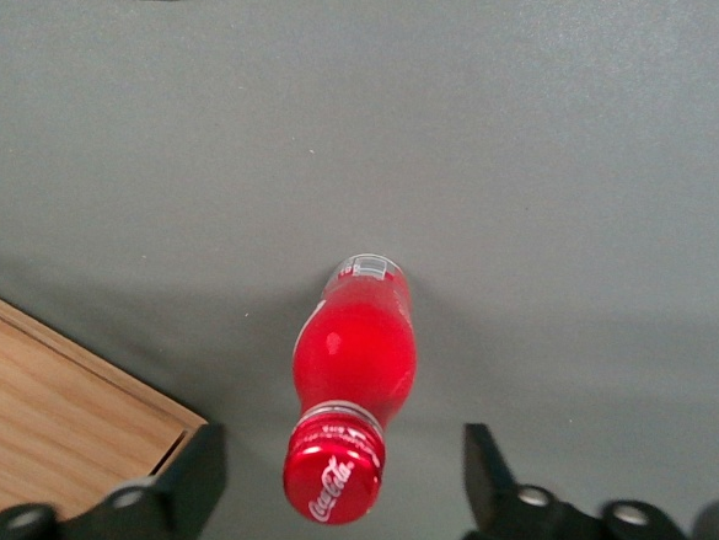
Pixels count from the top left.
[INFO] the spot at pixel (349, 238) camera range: 29.3 centimeters.
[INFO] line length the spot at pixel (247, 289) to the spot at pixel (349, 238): 7.4 centimeters.
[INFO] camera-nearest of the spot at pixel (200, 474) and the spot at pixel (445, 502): The spot at pixel (200, 474).
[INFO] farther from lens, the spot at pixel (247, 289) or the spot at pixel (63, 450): The spot at pixel (247, 289).
